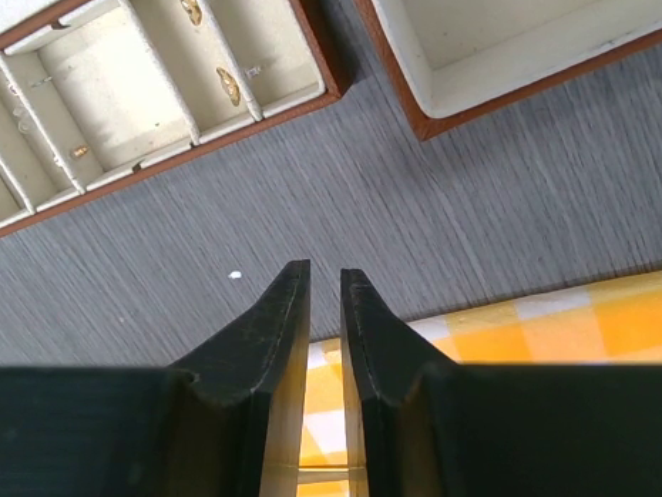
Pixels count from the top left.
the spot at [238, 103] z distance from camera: 7.3 inches
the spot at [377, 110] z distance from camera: 7.5 inches
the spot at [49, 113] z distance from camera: 7.8 inches
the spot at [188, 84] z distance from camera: 7.5 inches
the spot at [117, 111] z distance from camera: 8.1 inches
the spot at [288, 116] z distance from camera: 6.8 inches
